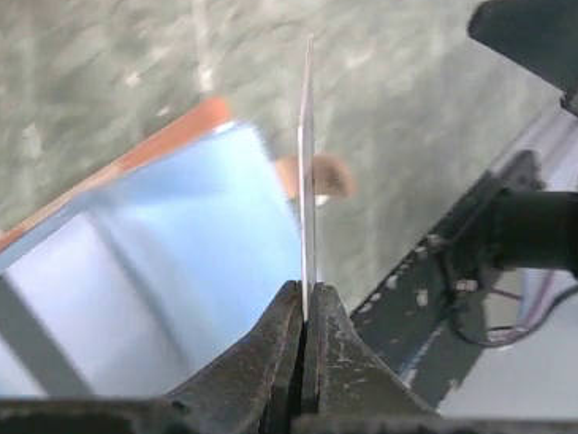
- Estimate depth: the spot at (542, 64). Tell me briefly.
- Looks like 0.243 metres.
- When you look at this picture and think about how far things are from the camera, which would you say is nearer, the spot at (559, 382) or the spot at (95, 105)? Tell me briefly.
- The closer one is the spot at (95, 105).
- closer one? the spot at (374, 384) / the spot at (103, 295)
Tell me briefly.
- The closer one is the spot at (374, 384).
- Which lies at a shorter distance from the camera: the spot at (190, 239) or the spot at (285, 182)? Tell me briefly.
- The spot at (190, 239) is closest.
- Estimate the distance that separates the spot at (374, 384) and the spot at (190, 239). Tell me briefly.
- Just about 0.175 metres.
